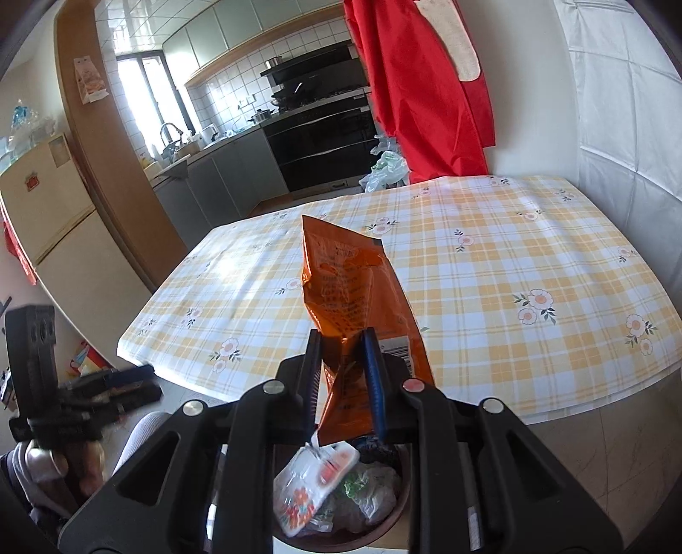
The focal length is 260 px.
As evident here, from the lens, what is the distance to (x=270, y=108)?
2.265 m

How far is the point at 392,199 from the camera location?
25.06 inches

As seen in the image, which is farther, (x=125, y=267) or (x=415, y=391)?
(x=125, y=267)

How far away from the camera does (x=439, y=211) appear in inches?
20.70

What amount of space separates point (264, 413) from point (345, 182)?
2251mm

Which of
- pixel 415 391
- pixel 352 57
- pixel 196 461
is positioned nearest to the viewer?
pixel 196 461

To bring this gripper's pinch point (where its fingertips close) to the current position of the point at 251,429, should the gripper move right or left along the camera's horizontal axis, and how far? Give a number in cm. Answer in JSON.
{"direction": "left", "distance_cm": 2.5}

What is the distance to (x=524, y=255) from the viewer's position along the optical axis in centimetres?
35.3

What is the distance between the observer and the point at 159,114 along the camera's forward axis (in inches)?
71.58

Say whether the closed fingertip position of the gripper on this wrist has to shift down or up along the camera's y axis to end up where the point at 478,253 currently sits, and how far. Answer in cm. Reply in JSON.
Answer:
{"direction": "up", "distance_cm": 6.9}

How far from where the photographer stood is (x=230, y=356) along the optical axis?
1.252 ft

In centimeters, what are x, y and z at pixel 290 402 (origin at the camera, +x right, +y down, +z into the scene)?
(-1.6, 4.1, 7.4)

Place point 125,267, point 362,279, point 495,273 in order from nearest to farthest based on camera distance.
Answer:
point 362,279 → point 495,273 → point 125,267

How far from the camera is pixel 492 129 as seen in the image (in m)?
0.479

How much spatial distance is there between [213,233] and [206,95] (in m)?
2.549

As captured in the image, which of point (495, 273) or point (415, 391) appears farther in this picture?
point (495, 273)

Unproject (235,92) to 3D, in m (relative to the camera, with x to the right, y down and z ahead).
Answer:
(-1.144, -1.954, 2.174)

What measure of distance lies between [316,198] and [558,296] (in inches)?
82.49

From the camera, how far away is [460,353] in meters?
0.276

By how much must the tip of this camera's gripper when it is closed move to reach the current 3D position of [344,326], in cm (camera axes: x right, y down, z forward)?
(0.0, -1.2, -0.8)

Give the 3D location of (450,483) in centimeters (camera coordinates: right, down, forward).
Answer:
(2.4, 4.6, 4.0)

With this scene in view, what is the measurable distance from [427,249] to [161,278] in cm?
141.3

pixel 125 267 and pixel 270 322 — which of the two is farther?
pixel 125 267

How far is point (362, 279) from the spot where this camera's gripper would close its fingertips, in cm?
3.6

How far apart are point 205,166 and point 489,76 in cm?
191.7

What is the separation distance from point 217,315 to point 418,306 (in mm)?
377

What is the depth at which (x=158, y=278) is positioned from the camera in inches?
47.87
